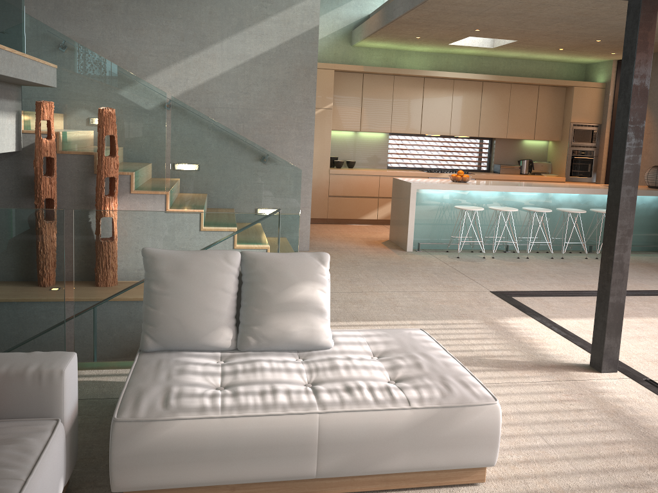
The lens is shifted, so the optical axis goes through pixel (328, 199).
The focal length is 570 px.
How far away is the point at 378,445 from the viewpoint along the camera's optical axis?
231cm

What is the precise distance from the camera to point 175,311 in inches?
108

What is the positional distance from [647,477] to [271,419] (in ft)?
5.80

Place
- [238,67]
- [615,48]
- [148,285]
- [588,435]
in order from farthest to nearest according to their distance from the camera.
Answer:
1. [615,48]
2. [238,67]
3. [588,435]
4. [148,285]

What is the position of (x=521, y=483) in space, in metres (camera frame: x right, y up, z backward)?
(0.85, -1.25, -2.50)

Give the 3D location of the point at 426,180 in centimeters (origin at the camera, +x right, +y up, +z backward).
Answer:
(136, 26, -787)

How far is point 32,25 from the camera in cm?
506

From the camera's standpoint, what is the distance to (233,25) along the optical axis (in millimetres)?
6640

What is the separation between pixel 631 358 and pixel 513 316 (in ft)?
3.29

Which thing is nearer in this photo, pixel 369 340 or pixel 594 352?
pixel 369 340

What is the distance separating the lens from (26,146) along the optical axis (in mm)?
5091

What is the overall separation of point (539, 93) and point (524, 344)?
6.75 metres

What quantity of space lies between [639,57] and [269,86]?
423 cm

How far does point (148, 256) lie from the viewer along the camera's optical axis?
2.80 meters

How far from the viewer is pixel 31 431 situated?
78.7 inches

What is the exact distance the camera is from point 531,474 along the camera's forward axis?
8.45ft

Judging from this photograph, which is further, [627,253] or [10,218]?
[627,253]

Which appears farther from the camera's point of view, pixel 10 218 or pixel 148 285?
pixel 10 218

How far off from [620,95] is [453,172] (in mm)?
6169

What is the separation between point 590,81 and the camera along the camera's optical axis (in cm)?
1028

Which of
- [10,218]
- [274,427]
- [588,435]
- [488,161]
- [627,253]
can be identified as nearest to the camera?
[274,427]

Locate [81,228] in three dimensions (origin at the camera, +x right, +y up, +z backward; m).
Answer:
(-1.45, -0.18, -3.32)

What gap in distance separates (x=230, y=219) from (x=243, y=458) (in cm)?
157
